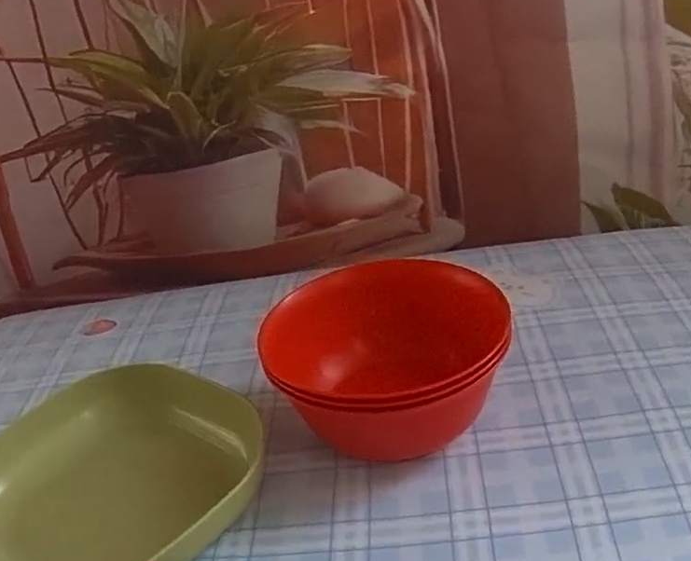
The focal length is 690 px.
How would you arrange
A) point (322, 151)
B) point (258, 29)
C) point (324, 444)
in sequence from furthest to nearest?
point (322, 151)
point (258, 29)
point (324, 444)

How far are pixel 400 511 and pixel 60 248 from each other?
0.472 m

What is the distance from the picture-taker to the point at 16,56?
0.539 meters

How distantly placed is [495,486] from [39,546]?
0.218 m

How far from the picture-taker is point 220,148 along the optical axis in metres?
0.591

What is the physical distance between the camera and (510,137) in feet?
1.980

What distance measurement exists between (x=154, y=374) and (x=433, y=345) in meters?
0.150

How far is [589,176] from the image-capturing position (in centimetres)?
61.6

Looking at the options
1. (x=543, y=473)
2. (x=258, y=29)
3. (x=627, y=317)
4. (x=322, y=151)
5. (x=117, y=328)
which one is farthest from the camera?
(x=322, y=151)

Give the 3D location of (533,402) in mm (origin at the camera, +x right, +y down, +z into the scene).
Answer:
(98, 58, 346)

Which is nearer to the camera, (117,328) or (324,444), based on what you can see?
(324,444)

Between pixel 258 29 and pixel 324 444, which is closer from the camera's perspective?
pixel 324 444

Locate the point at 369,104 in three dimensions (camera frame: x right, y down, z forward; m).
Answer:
(0.024, -0.150, 0.583)

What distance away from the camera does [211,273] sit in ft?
2.112

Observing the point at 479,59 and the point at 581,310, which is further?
the point at 479,59

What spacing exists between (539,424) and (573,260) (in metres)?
0.180

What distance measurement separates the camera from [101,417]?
0.362 m

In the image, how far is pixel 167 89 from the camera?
56.5 cm

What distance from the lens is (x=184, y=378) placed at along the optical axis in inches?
14.00

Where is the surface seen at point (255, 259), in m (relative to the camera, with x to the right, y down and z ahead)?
(-0.081, -0.020, 0.638)

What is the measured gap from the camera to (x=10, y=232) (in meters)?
0.624

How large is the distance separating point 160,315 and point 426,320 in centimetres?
22.5

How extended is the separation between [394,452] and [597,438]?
101mm
